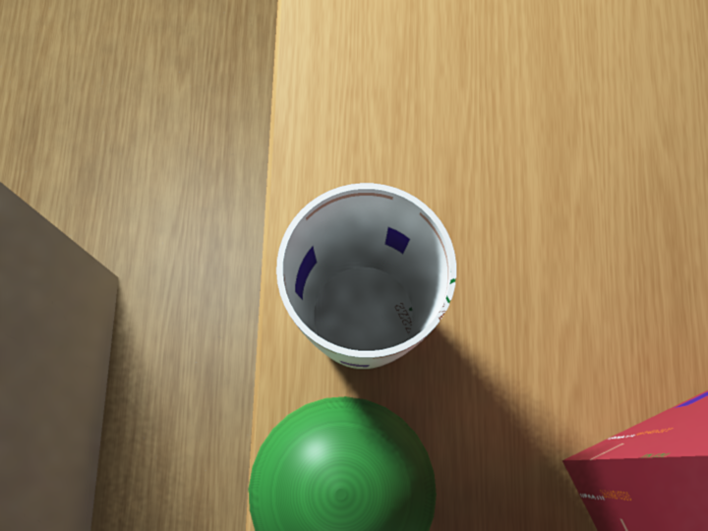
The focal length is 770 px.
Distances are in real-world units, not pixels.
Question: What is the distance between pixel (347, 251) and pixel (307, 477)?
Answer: 9.4 cm

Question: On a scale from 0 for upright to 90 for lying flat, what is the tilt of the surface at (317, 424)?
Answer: 42°

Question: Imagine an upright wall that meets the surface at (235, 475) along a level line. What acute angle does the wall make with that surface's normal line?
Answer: 0°

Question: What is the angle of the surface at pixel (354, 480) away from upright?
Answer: 80°

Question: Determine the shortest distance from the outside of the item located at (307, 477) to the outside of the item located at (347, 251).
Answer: 1.1 cm

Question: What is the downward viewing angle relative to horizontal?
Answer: 75°

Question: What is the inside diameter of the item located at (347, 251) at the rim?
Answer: 5.3 cm

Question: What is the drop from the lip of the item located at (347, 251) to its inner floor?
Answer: 7.7 cm

